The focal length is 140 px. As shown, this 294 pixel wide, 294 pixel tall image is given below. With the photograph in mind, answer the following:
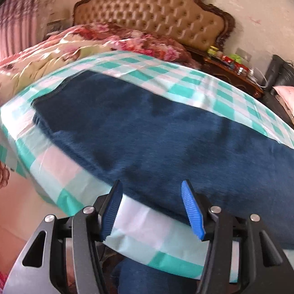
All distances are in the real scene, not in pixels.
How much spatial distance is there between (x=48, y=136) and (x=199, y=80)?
17.31 inches

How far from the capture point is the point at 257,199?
0.133 m

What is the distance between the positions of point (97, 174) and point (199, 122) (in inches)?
6.65

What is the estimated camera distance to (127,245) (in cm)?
10.2

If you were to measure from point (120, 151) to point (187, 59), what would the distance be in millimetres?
1107

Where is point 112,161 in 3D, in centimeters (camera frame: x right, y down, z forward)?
(-3.8, 1.5, 14.6)

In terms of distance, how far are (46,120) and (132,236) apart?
18.1 cm

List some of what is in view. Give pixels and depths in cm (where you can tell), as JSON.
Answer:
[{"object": "floral quilt", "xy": [85, 45]}, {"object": "green-and-white checked cloth", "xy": [198, 83], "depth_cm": 37.1}, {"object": "wooden nightstand", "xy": [224, 72], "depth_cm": 84.0}, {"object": "tufted headboard", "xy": [153, 18]}]

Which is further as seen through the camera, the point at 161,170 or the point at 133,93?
the point at 133,93

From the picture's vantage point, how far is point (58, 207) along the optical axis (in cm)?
11.0

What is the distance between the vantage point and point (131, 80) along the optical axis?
0.984ft

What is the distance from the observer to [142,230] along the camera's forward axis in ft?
0.374

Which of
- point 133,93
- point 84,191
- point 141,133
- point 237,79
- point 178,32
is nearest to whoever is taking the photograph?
point 84,191

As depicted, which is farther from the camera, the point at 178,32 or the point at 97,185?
the point at 178,32

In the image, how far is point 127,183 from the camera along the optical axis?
5.31 inches

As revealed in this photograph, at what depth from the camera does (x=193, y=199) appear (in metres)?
0.086

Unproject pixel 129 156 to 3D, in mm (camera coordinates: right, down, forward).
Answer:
(-20, 10, 153)

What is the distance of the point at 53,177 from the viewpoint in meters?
0.128
